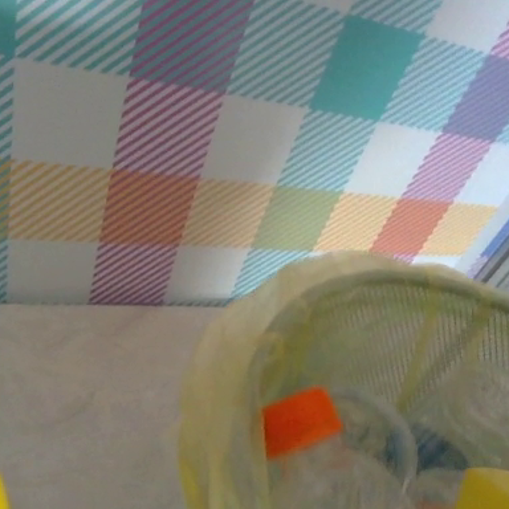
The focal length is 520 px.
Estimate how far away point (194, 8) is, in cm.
40.2
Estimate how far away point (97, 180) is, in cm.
48.6
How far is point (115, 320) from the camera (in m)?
0.573
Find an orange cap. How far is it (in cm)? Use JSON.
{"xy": [301, 419], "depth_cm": 19.0}
